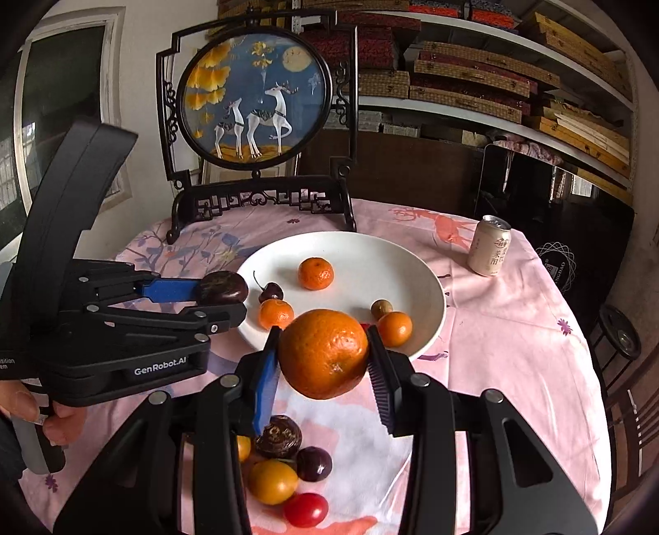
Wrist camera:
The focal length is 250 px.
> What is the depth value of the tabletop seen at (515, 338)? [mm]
248 mm
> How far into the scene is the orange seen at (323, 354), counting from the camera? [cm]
9.5 cm
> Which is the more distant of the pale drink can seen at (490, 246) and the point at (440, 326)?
The pale drink can seen at (490, 246)
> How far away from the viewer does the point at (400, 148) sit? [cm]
99.5 cm
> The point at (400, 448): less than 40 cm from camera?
Yes
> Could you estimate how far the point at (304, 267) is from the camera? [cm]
31.8 cm
